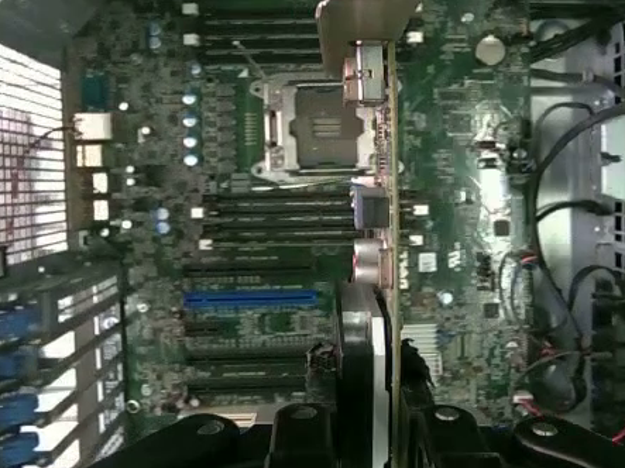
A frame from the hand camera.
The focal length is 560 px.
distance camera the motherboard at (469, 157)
0.379 metres, roughly.
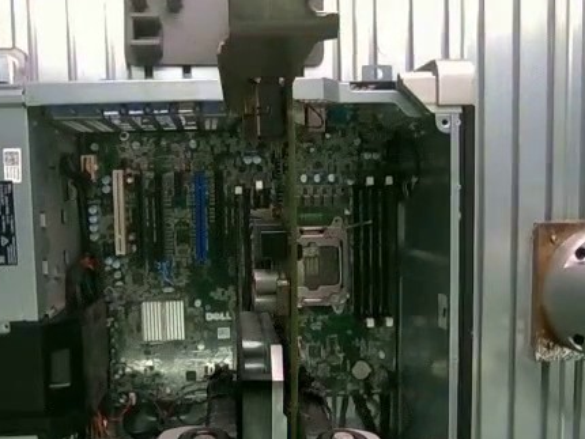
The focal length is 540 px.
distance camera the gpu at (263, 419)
0.126 metres, roughly.
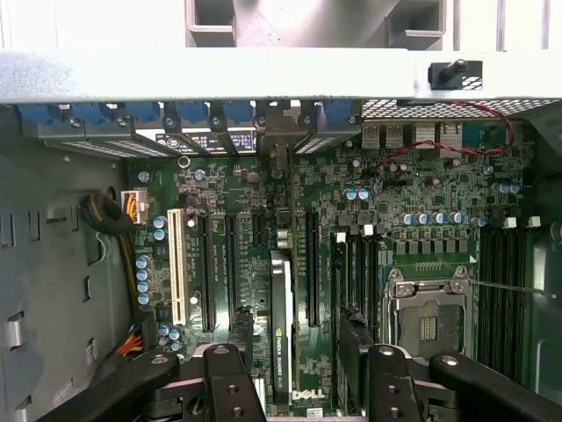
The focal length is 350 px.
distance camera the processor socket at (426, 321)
0.280 metres, roughly.
